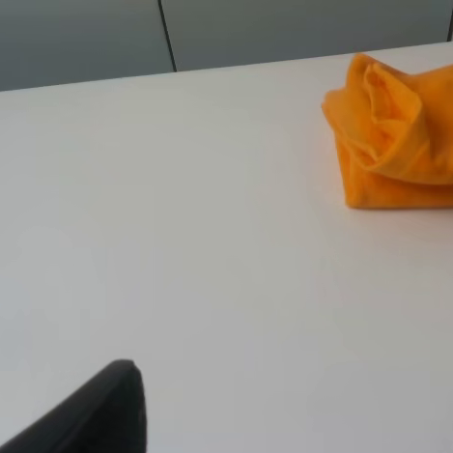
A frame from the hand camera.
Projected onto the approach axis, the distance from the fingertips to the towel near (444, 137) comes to 0.392 m.
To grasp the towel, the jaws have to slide right.
